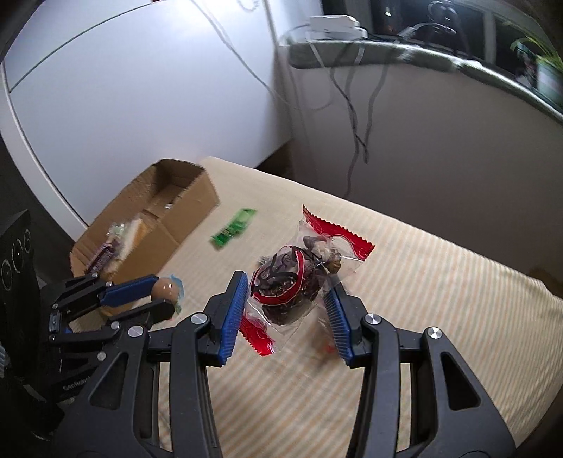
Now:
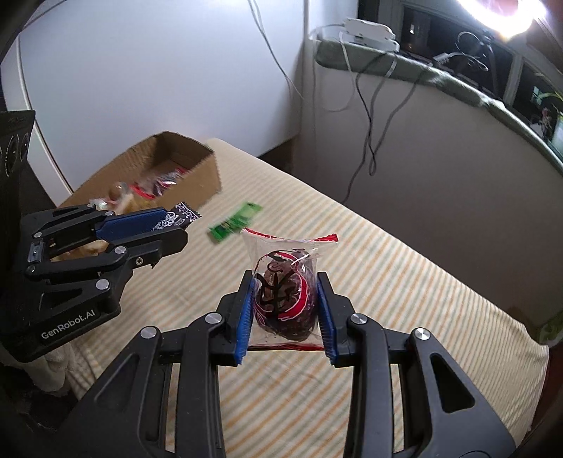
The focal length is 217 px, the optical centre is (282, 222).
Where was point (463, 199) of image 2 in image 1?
[461, 167]
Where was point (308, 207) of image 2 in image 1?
[297, 202]
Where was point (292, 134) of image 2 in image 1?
[286, 139]
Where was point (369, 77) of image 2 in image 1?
[342, 68]
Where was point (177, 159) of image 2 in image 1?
[177, 182]
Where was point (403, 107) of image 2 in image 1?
[380, 90]
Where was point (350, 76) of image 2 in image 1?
[325, 72]
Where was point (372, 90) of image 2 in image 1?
[345, 81]
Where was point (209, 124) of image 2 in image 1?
[202, 145]
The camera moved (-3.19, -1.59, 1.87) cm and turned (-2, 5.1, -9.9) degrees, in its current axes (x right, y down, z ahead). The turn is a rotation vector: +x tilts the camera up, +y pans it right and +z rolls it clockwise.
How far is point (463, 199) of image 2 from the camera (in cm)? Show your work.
Match in image 1: (461, 167)
Lens distortion: too large to triangulate
Depth ≈ 37.9 cm
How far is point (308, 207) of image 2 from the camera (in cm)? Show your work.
Match in image 1: (297, 202)
Lens distortion: small
With the camera's turn undone = (297, 202) rotated by (2, -5.1, 9.9) degrees = (282, 196)
Shift in x = 282 − 308 = -26 px
Pixels from centre = 282 − 282 = 0 px
Depth = (focal length × move right − pixels from centre × move ahead) / shift = (217 × (-3.19) − 0 × 1.87) / (-26) = (-692.23 − 0) / (-26) = -692.23 / (-26) = 26.6 cm
